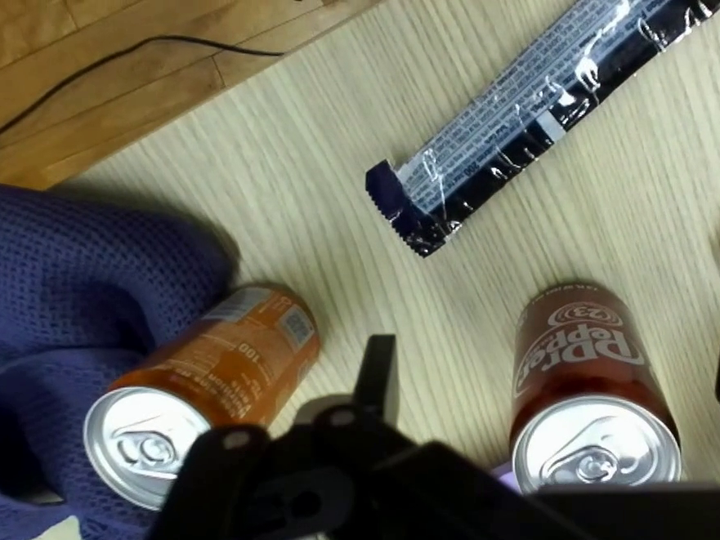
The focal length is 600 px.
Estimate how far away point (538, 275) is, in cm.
28.1
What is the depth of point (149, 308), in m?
0.29
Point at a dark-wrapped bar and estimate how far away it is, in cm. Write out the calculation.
Position in the image: (523, 123)
Edges: (512, 62), (570, 129)
Size in pixels = √((570 - 512)² + (129 - 62)²) = 89 px
Real size ≈ 3.5 cm
Distance from the camera = focal length · real size / size in pixels = 600 · 3.5 / 89 = 23.6 cm
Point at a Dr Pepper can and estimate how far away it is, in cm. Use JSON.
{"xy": [588, 367], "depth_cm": 19.4}
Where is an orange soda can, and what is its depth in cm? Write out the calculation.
Position in the image: (238, 360)
Edges: (98, 474), (309, 313)
Size in pixels = √((309 - 98)² + (474 - 313)²) = 265 px
Real size ≈ 11.1 cm
Distance from the camera = focal length · real size / size in pixels = 600 · 11.1 / 265 = 25.1 cm
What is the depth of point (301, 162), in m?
0.28
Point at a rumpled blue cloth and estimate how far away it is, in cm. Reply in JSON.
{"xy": [42, 270], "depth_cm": 26.5}
